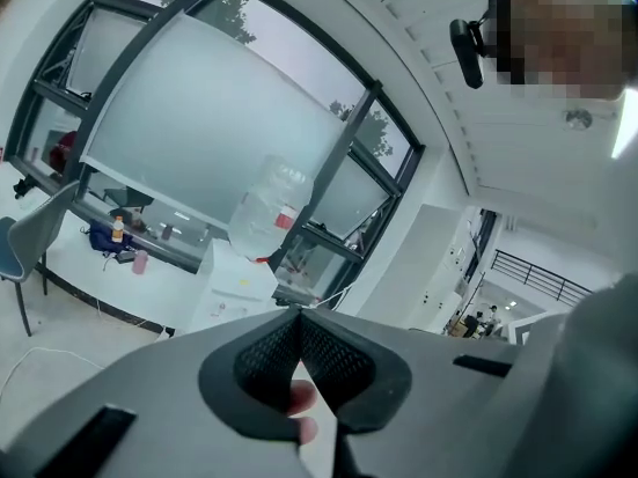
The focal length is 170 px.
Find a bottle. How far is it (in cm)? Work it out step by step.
Location: (268, 211)
Opposite edges: (243, 255), (294, 168)
Apparent size = √((294 − 243)² + (255 − 168)²) = 101 px
True size ≈ 41.7 cm
Depth = focal length × true size / apparent size = 170 × 41.7 / 101 = 70.2 cm
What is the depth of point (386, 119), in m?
1.568
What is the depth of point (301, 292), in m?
1.798
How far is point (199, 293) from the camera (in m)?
0.647
